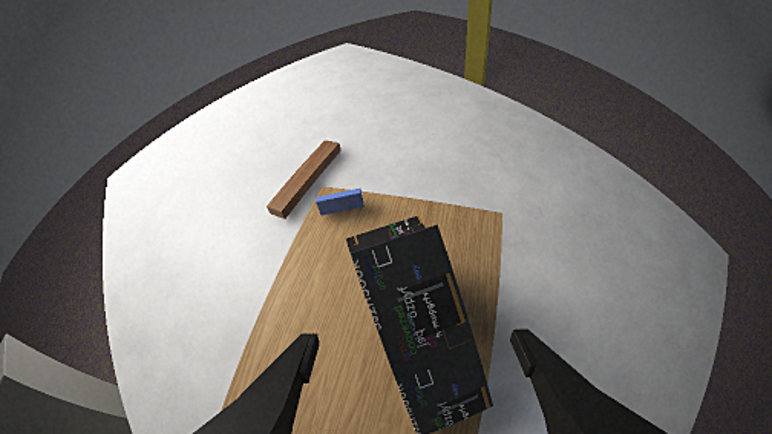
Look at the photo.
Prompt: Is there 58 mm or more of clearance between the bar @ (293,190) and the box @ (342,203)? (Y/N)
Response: N

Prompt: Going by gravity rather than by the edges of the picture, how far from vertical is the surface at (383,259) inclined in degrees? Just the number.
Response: 59

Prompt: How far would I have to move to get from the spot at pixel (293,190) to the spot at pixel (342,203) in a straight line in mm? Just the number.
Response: 74

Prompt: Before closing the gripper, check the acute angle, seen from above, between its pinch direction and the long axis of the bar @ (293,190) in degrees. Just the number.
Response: 66

